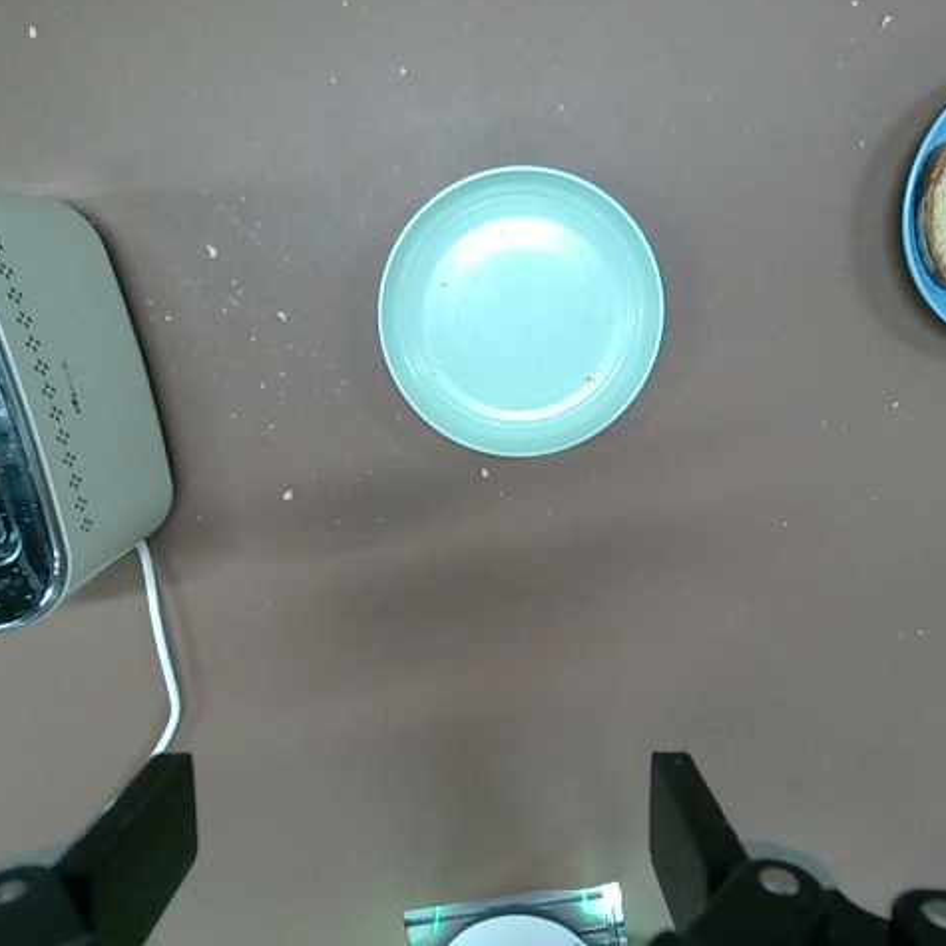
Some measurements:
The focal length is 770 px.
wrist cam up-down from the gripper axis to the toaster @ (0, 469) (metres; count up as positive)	+0.05
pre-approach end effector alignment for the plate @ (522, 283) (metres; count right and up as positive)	[+0.04, +0.16]
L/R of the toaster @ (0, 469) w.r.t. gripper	left
